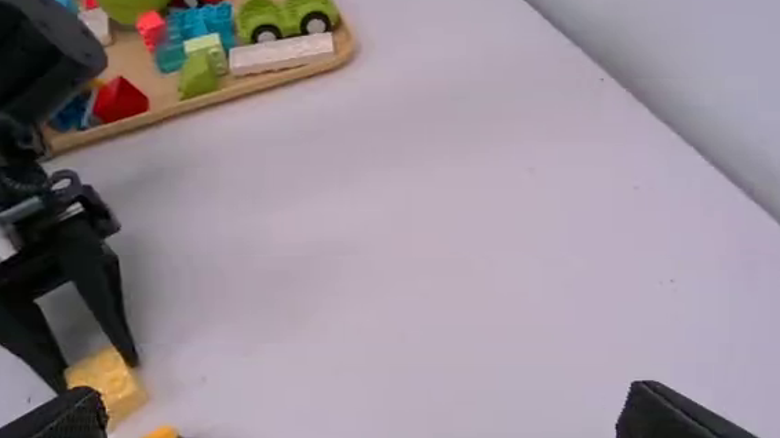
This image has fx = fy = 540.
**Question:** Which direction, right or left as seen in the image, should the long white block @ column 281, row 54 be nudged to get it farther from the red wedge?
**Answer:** Right

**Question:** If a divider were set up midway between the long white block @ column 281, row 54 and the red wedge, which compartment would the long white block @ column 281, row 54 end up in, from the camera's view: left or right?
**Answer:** Right

